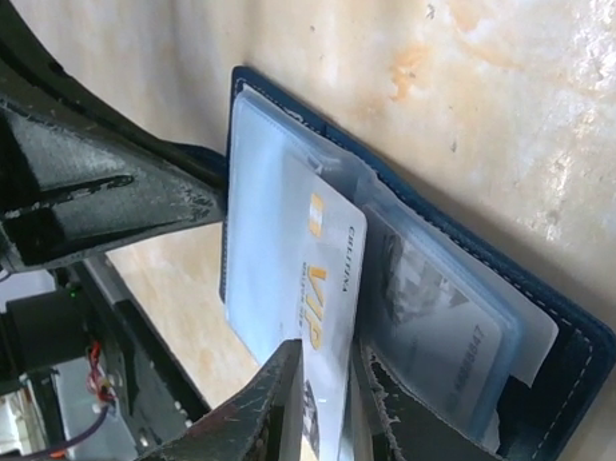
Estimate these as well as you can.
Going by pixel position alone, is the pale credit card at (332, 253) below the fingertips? No.
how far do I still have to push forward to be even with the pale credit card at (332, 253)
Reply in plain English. About 1.9 centimeters, forward only.
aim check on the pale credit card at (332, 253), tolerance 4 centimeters Yes.
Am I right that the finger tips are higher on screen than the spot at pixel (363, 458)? Yes.
